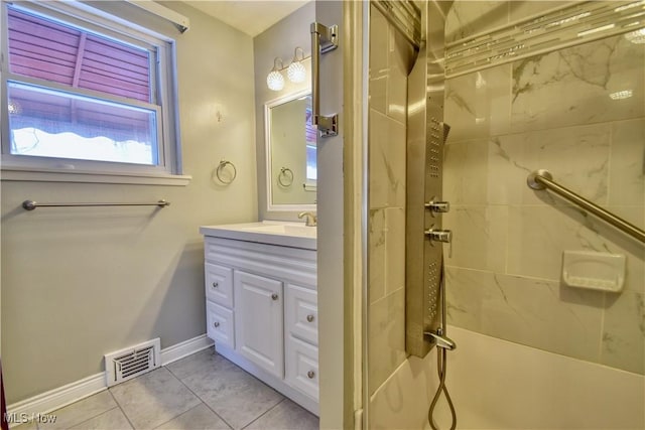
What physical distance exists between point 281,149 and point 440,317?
5.30 feet

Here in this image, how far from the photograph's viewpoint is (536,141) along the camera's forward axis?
1013 mm

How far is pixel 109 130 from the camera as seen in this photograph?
162 cm

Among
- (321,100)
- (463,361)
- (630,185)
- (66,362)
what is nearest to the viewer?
(321,100)

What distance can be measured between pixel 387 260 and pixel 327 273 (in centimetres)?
20

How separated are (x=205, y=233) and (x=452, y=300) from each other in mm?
1468

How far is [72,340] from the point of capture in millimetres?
1452

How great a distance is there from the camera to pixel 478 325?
1.17 metres

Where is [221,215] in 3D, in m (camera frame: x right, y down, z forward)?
(-0.77, 0.00, 2.07)

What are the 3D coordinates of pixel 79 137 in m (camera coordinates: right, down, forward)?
(-1.36, -0.43, 1.51)

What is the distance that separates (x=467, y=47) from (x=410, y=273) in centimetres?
98

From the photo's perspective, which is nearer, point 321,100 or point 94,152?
point 321,100

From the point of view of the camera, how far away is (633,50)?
0.85m

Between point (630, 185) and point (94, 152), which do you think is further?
point (94, 152)

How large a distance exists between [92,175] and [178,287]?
2.79 ft

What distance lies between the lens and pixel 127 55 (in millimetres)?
1720

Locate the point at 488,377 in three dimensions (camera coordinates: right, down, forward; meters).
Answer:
(0.69, 0.68, 1.14)

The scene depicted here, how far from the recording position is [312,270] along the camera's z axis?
3.98 feet

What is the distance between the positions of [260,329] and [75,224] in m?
1.14

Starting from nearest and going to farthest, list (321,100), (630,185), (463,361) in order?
(321,100) < (630,185) < (463,361)

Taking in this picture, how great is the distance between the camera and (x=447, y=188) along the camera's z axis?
1205 mm

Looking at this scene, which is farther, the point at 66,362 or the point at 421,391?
the point at 66,362

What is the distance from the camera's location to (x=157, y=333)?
1.75 meters
